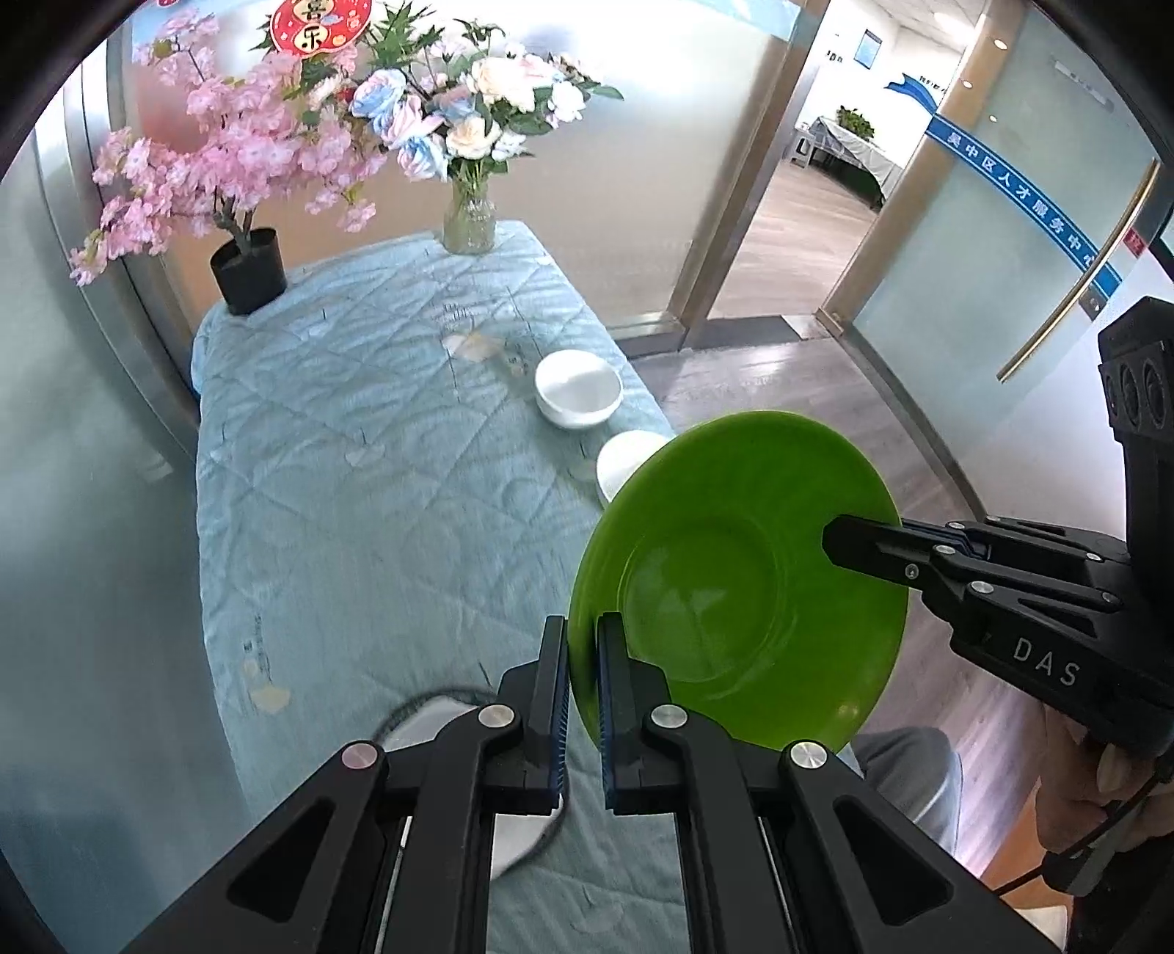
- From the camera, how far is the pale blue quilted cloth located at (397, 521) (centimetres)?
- Approximately 44.3 cm
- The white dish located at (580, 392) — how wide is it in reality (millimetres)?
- Approximately 103 mm
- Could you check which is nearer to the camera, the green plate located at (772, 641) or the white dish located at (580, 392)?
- The green plate
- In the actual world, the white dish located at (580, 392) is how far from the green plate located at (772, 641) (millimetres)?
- Approximately 427 mm
